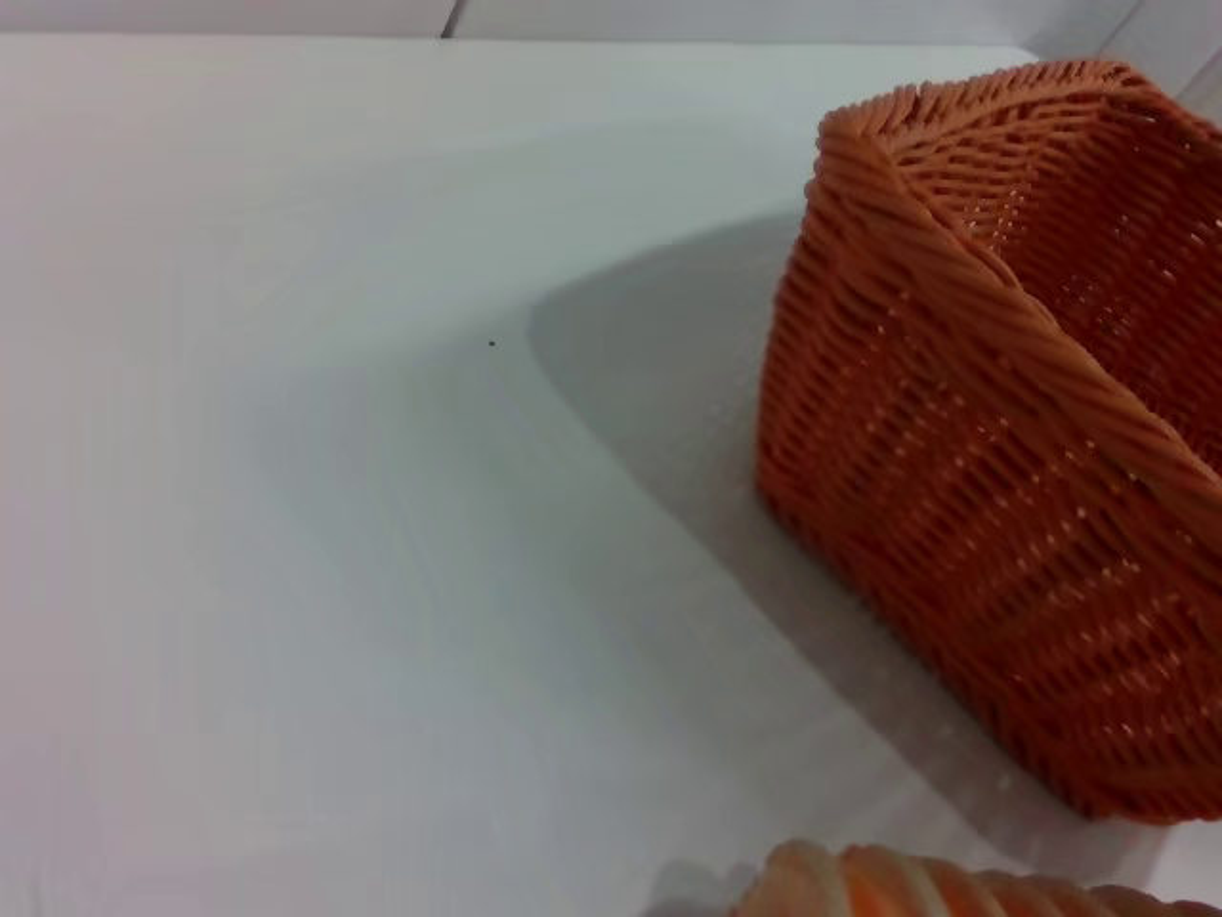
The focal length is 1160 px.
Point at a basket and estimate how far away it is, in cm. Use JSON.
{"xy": [993, 480], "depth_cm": 23.8}
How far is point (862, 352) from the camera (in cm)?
24.6
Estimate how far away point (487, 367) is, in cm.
28.4
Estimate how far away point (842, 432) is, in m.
0.259
